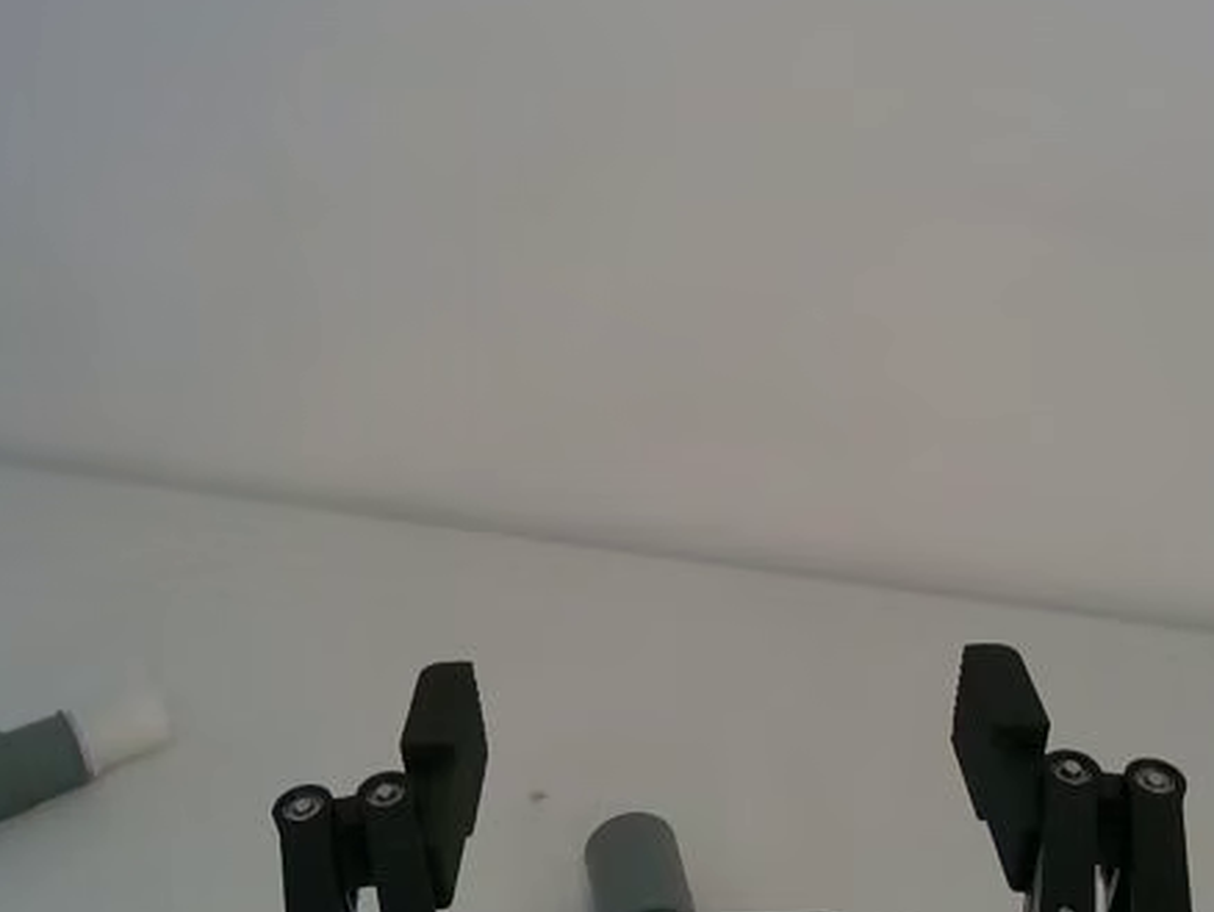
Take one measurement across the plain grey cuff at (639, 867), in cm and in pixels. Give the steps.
Real size ≈ 2.5 cm
Edge pixels: (587, 878), (680, 859)
Size in pixels = sqrt((680 - 587)^2 + (878 - 859)^2) = 95 px
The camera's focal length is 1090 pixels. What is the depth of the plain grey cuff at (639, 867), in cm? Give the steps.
Distance from the camera = focal length * real size / size in pixels = 1090 * 2.5 / 95 = 28.7 cm
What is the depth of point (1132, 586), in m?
0.445
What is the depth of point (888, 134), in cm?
37.7
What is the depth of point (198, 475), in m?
0.526
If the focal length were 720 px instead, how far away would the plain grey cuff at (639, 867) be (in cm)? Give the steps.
Distance from the camera = focal length * real size / size in pixels = 720 * 2.5 / 95 = 18.9 cm
